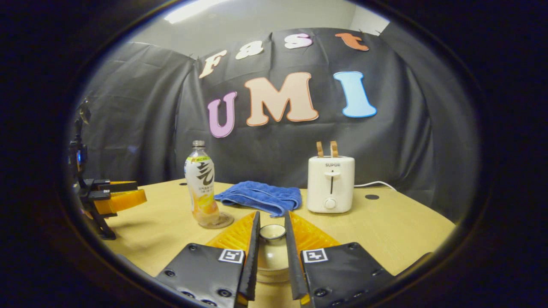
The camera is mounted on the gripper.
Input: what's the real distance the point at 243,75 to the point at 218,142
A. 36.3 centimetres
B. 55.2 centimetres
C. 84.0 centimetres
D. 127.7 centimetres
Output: B
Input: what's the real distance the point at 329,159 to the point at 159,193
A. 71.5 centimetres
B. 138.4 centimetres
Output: A
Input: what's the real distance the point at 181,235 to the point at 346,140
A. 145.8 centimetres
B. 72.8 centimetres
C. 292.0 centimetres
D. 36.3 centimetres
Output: B
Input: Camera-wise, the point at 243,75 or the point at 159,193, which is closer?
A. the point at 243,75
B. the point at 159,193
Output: B
